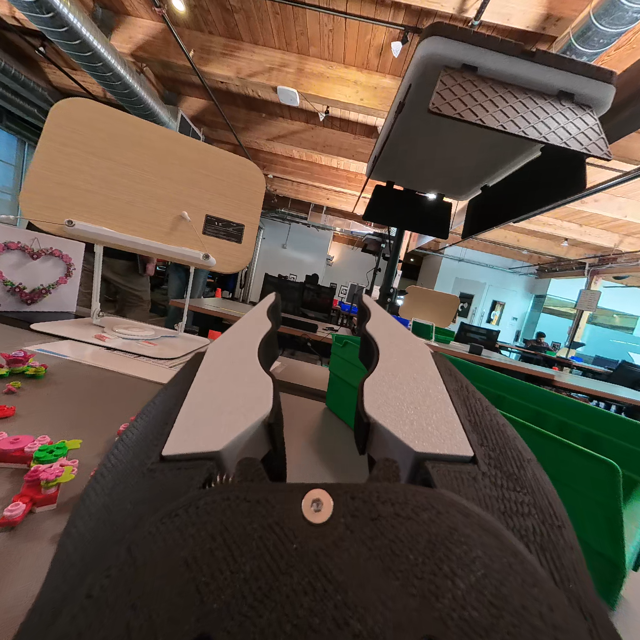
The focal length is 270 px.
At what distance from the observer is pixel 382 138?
39.8 centimetres

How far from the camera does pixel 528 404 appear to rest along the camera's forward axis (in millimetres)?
338

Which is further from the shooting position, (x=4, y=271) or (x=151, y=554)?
(x=4, y=271)

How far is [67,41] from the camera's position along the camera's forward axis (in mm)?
2432

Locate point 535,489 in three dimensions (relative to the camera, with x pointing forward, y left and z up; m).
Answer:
(0.056, -0.045, -0.035)

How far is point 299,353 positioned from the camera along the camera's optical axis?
289.2cm

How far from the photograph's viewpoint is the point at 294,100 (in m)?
3.111

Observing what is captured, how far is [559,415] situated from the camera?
315mm

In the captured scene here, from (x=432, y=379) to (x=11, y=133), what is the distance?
8.137 metres

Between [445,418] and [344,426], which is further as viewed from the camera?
[344,426]

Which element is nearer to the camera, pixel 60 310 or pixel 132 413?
pixel 132 413

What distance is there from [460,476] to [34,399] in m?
0.348

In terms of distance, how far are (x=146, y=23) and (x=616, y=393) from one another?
555.2cm

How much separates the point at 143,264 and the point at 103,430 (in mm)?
2430

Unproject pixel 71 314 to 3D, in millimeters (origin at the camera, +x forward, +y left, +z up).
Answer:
(525, 485, 11)

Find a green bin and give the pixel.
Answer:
[554, 433]

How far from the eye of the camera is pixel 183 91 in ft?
13.777

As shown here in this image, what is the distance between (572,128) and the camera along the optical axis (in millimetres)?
255
